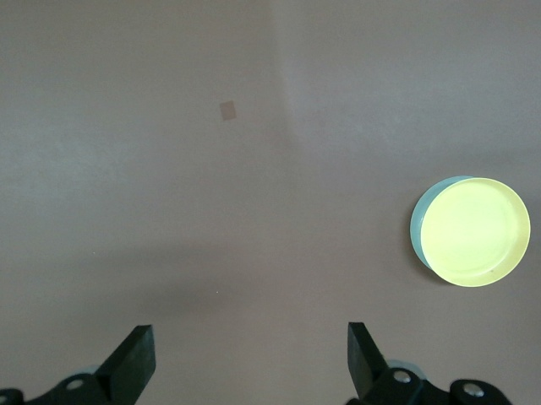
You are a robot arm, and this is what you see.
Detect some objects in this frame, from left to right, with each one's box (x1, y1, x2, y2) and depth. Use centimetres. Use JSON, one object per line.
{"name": "blue bowl", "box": [410, 176, 472, 268], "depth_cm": 55.5}
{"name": "yellow plate", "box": [420, 177, 530, 287], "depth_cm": 55.6}

